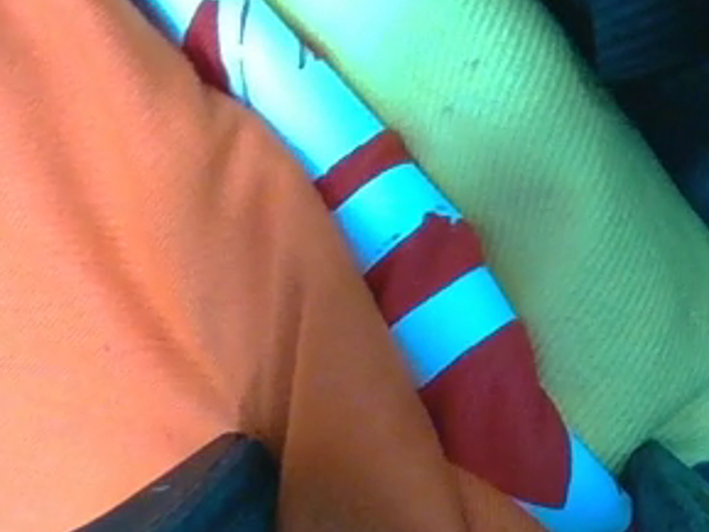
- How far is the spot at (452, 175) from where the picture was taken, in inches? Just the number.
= 5.4
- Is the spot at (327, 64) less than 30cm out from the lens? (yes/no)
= yes
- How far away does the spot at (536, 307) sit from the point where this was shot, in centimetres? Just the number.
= 13.7
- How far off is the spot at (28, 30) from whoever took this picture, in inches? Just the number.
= 5.3
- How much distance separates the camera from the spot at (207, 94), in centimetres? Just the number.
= 13.6
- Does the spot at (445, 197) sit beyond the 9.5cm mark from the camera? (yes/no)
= yes
